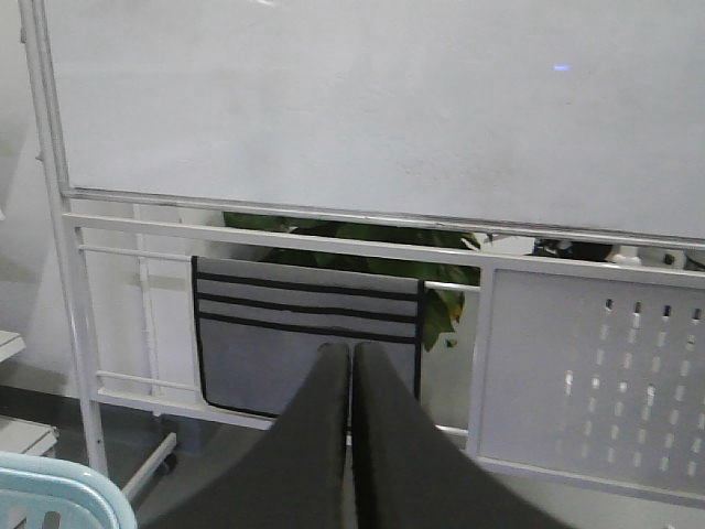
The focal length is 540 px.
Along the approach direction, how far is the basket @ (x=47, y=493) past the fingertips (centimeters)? 12.2
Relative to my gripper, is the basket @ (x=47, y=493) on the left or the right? left
